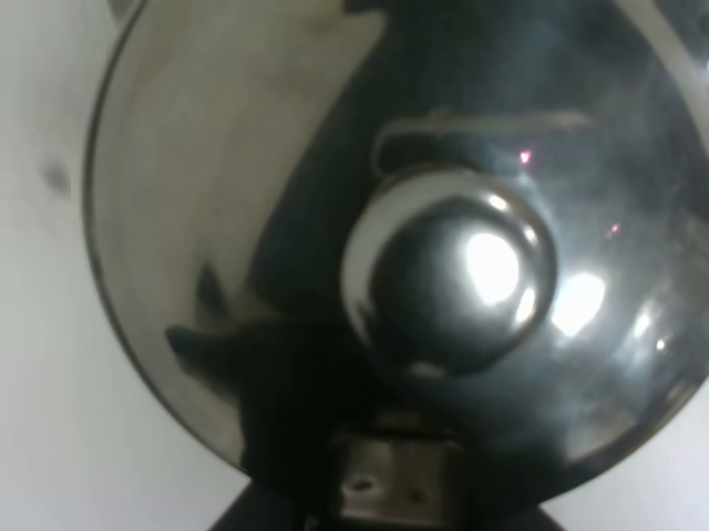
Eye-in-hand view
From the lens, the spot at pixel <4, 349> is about 278 millimeters away.
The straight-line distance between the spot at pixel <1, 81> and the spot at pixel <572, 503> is 270 millimeters.
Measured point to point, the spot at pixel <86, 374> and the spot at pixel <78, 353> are 9 millimeters apart.
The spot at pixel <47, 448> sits 282 millimeters from the camera.
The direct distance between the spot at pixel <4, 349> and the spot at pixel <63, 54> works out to 121 millimeters.
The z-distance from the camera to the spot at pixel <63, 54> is 256 millimeters.
